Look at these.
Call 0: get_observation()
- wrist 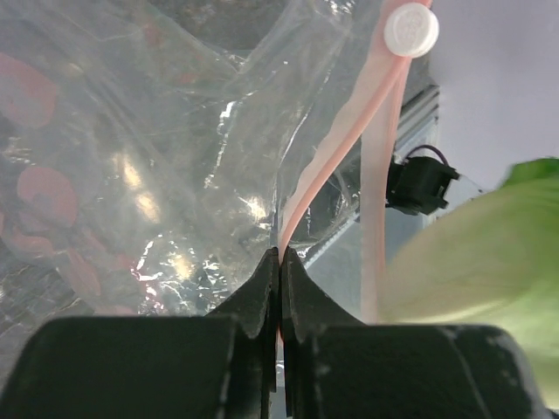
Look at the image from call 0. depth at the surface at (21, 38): 232 mm.
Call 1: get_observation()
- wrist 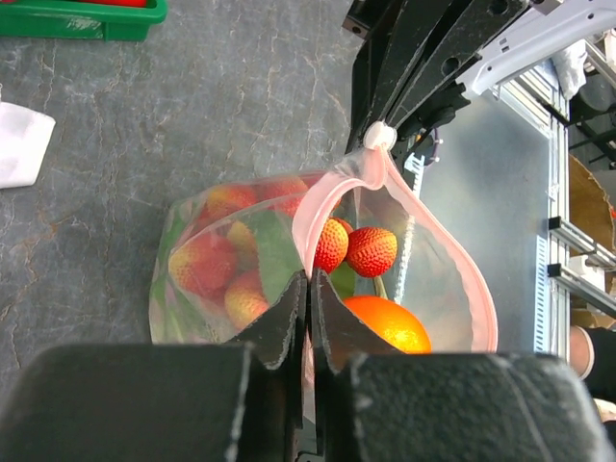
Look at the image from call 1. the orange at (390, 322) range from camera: 219 mm.
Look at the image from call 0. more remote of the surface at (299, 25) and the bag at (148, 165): The surface at (299, 25).
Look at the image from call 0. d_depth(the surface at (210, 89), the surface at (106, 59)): 77 mm.
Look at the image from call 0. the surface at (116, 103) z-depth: 287 mm.
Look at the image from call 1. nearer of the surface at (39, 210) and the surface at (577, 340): The surface at (39, 210).
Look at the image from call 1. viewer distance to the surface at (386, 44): 222 mm.
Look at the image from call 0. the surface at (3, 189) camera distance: 252 mm.
